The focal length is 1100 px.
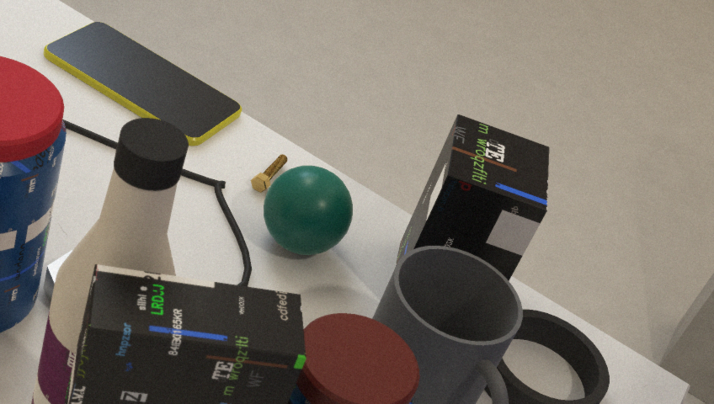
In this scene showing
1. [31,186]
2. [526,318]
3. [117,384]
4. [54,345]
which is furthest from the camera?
[526,318]

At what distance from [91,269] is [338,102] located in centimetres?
220.2

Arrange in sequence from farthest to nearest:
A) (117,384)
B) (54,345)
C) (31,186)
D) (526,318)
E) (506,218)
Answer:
1. (526,318)
2. (506,218)
3. (31,186)
4. (54,345)
5. (117,384)

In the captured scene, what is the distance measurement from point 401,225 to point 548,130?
2090 mm

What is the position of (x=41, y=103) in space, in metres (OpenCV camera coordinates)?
(-0.173, -0.054, 0.603)

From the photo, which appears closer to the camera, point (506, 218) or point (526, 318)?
point (506, 218)

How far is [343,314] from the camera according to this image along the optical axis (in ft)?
1.852

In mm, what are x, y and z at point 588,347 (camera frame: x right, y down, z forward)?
(166, 104, 790)

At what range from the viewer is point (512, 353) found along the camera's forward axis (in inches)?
31.37

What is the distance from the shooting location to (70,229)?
0.755m

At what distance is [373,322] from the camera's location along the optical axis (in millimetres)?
567

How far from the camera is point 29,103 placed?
0.600m

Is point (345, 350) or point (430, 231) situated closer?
point (345, 350)

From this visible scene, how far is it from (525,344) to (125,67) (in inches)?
15.46

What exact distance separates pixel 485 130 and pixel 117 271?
1.193ft

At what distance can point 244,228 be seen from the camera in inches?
31.95

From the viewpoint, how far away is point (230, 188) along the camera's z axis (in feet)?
2.762

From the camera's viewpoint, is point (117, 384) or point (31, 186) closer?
point (117, 384)

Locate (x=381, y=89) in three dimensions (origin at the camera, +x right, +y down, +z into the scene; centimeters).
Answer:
(6.3, -28.6, 279.7)

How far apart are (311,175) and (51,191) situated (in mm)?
209

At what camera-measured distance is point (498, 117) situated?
9.410 feet

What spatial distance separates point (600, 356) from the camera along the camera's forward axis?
78.7 cm

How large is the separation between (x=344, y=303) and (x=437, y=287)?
0.086 metres
